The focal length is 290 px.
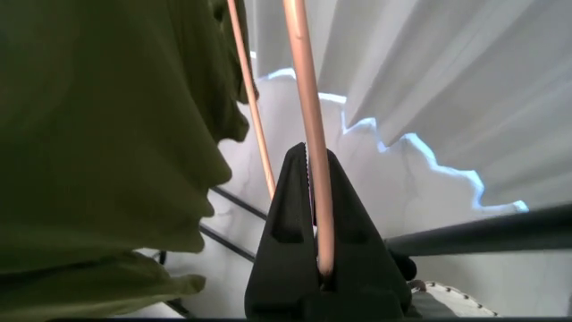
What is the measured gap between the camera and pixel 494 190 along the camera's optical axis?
1.056 m

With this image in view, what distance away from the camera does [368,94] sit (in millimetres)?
960

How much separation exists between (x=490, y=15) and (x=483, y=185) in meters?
0.711

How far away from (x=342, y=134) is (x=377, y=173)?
0.203 m

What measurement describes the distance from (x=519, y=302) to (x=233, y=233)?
1.030 meters

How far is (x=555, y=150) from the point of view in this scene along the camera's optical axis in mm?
790

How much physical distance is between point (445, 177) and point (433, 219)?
0.181 meters

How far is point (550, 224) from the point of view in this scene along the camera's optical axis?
0.443 feet

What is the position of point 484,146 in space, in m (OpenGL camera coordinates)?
(0.651, 0.047, -0.929)

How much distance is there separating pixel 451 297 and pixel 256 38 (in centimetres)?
101.5

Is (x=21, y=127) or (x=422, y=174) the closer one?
(x=21, y=127)

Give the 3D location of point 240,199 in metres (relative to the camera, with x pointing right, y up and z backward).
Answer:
(-0.156, -0.140, -1.044)

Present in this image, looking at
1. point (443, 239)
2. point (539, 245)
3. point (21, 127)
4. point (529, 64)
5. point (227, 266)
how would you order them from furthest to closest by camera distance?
point (227, 266) → point (529, 64) → point (443, 239) → point (21, 127) → point (539, 245)

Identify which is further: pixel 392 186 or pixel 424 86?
pixel 392 186

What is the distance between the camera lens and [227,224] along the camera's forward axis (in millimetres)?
1021

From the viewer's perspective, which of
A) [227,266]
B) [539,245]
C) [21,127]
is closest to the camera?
[539,245]

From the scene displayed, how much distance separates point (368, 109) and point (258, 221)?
0.567m

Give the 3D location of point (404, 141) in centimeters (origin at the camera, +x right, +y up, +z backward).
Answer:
(48.0, 7.6, -115.3)

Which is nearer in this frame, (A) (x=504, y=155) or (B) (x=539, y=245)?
(B) (x=539, y=245)

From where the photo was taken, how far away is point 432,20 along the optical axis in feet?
2.217

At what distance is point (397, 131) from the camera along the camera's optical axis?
1049 millimetres

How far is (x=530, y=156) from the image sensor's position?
862mm

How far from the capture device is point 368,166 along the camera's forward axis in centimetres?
112.6
